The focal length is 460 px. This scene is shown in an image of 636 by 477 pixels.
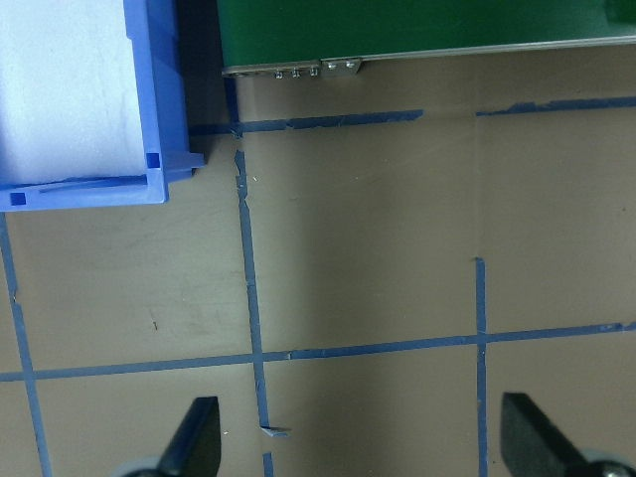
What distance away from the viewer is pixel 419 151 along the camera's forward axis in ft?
1.516

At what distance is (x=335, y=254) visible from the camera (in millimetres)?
476

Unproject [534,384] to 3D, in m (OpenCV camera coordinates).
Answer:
(0.236, 0.159, 0.510)

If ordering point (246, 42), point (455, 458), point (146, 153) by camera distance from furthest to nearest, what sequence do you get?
point (455, 458), point (246, 42), point (146, 153)

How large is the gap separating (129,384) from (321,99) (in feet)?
1.173

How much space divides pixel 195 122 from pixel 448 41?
0.242 meters

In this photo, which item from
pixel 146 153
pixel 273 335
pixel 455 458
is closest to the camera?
pixel 146 153

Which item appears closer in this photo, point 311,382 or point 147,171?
point 147,171

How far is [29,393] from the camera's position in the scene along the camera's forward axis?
489 millimetres

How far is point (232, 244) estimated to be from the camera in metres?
0.470

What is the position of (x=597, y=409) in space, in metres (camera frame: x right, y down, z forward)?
(0.313, 0.192, 0.518)

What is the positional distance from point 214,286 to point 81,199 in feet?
0.600

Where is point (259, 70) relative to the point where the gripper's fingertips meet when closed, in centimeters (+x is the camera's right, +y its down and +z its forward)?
(-6.1, -19.5, 21.1)

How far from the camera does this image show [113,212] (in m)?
0.460

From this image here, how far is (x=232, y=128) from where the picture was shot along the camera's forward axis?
451 mm

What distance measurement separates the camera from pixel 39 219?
45.8 centimetres

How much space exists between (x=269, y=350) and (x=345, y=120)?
250 millimetres

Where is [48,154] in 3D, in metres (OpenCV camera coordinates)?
(-0.252, -0.079, 0.426)

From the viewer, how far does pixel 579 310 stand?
498mm

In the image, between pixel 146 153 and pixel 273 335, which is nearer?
pixel 146 153

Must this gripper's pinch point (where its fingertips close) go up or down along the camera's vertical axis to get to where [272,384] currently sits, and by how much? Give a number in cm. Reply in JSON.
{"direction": "down", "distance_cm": 9.8}

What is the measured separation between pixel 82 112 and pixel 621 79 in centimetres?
52.1

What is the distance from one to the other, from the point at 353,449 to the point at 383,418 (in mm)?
49

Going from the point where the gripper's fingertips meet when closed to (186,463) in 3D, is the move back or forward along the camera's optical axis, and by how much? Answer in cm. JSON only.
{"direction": "back", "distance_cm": 4.8}

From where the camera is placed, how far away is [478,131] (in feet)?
1.513

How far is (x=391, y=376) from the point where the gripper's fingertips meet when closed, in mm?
358
